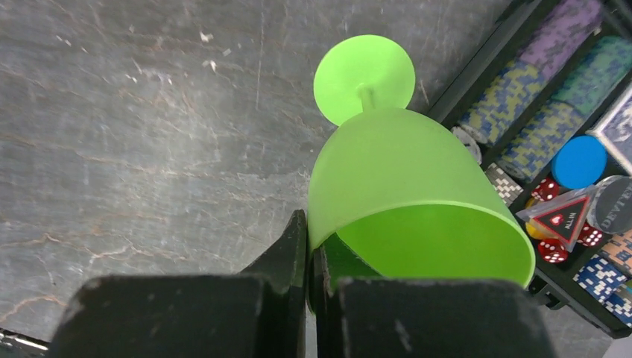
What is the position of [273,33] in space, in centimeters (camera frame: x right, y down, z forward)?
(-3.7, -13.6, 29.7)

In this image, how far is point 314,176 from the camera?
13.5 centimetres

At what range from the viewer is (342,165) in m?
0.119

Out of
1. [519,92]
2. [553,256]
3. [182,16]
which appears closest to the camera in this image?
[519,92]

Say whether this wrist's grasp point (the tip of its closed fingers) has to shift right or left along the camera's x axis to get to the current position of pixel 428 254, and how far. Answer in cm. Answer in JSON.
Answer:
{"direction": "right", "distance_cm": 5.4}

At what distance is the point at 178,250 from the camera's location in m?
0.328

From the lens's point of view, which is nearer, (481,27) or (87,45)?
(87,45)

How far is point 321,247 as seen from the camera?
99 mm

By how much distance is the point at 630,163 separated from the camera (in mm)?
298

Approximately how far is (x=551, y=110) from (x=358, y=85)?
0.591 ft

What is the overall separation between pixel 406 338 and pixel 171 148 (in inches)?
12.45

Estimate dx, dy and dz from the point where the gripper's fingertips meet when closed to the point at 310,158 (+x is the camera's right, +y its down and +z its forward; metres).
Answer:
(-0.002, -0.038, 0.175)

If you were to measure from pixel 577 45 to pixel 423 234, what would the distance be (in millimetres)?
243

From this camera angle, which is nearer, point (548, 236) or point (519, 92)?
point (519, 92)

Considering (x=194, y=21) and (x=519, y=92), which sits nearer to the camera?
(x=519, y=92)

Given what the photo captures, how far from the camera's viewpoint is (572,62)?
0.280 meters

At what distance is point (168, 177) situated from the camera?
31.2 centimetres

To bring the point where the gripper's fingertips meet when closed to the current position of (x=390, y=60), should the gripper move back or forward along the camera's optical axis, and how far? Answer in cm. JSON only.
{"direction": "forward", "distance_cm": 7.4}

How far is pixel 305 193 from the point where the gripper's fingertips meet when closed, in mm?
181

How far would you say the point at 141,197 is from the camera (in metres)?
0.313

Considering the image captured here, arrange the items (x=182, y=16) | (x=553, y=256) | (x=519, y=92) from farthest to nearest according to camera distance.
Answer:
(x=553, y=256)
(x=182, y=16)
(x=519, y=92)

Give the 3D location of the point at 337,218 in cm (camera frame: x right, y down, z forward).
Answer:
(0.7, 1.2, 10.0)

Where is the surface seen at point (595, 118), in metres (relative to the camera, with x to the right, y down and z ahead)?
(0.257, -0.056, 0.292)

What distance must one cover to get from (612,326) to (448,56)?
33.3cm

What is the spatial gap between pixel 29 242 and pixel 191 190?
0.537 feet

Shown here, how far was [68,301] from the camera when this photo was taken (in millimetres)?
326

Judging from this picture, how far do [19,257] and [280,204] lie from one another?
25.9cm
